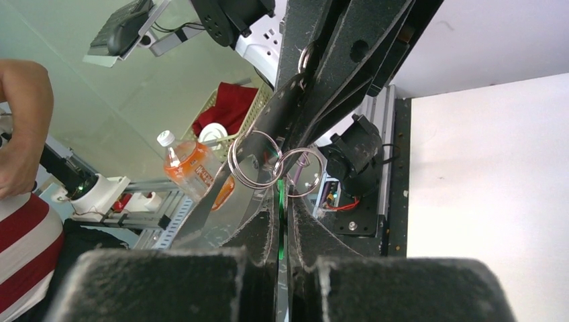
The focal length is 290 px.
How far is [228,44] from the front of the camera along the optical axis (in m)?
0.385

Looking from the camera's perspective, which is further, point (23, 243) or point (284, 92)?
point (23, 243)

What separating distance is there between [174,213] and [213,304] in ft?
2.468

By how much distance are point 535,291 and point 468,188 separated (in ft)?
0.520

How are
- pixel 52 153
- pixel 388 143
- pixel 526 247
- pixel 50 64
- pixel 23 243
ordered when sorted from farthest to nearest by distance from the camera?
pixel 50 64
pixel 52 153
pixel 23 243
pixel 388 143
pixel 526 247

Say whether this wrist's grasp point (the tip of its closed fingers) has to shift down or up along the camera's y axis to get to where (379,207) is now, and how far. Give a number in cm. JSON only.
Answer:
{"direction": "down", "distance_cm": 6.1}

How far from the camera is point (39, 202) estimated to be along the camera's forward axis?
0.758 metres

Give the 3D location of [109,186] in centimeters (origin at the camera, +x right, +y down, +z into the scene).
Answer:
(-52.9, 7.5, 85.8)

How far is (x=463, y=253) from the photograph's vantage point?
0.390 metres

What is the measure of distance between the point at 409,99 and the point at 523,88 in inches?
7.95

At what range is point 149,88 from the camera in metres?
1.318

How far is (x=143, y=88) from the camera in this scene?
1.324 metres

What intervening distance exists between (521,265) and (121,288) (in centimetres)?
46.0

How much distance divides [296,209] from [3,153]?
786mm

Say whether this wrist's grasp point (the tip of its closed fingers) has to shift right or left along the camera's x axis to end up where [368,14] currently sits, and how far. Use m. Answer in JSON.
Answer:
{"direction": "right", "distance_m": 0.034}

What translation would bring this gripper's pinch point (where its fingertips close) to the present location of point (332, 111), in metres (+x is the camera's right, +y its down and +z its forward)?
(0.029, -0.046, 0.022)

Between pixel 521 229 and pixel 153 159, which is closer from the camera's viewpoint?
pixel 521 229

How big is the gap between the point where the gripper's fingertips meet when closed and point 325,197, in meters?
0.412

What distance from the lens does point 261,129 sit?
118 mm

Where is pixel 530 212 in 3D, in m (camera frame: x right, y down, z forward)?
(0.330, 0.070, 0.388)

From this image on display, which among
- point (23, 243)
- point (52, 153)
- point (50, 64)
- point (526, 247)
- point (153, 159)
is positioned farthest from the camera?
point (153, 159)

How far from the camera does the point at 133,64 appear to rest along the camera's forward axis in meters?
1.224

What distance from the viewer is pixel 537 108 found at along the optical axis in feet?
1.620

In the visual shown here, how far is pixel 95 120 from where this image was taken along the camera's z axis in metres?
1.529

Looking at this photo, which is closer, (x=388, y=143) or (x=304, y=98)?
(x=304, y=98)

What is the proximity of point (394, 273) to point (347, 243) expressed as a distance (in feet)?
1.499

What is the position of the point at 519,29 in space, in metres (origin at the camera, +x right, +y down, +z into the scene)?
(0.440, -0.249, 0.542)
